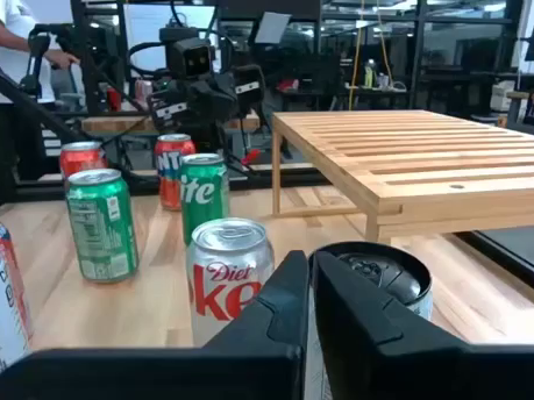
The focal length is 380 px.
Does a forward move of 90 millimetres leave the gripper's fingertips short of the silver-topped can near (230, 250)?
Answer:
yes
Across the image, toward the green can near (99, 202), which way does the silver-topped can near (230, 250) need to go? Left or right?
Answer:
left
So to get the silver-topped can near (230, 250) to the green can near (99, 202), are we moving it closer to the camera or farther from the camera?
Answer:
farther
